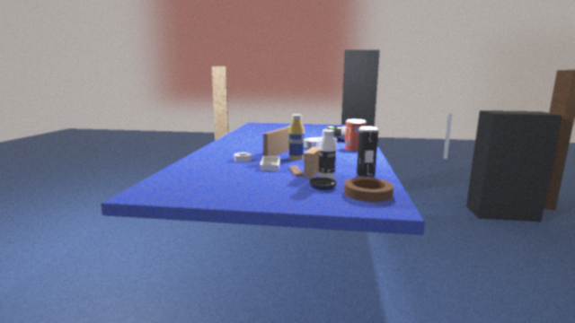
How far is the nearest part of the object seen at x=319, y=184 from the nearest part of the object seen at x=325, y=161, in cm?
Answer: 3.6 centimetres
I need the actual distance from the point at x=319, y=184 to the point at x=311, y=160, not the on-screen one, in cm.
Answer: 8.3 centimetres
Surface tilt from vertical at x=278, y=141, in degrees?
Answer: 0 degrees
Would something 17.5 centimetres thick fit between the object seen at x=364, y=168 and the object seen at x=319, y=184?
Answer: no
